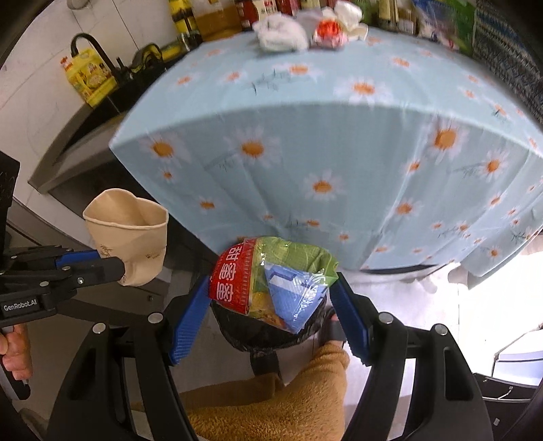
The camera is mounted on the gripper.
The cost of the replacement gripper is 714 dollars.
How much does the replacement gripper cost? 714 dollars
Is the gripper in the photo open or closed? Open around a bag
How far does the spot at (x=335, y=289) sit from the spot at (x=112, y=98) (centimetres)? 83.0
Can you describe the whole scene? Two black gripper fingers hold a shiny, colorful bag above a bin with a dark lining. Behind it is a table with a flowered cloth and various items on top, and another gripper at the left holds a pale cup. Someone's legs in brown pants are visible at the bottom.
Estimate how far from the lens the black-lined trash bin at (x=267, y=333) is. Answer in centimetres. 43.5
Need the farther of the spot at (x=112, y=98) and the spot at (x=364, y=285) from the camera. spot at (x=364, y=285)
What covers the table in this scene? The table is covered by a light blue cloth with a white daisy pattern.
